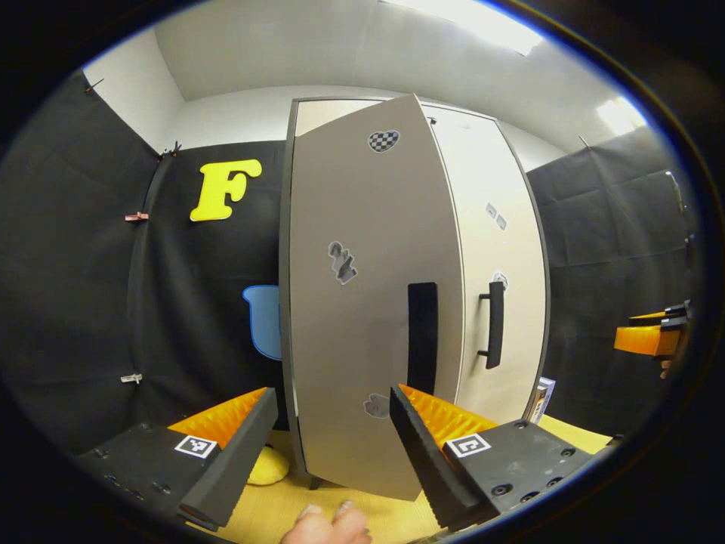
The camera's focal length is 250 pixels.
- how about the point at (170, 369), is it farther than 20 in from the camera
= Yes
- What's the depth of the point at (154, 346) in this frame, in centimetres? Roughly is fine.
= 65
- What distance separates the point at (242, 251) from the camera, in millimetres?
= 857
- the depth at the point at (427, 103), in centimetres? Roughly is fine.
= 43
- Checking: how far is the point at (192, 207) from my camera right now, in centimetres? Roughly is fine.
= 80
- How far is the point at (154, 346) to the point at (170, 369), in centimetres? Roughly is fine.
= 12
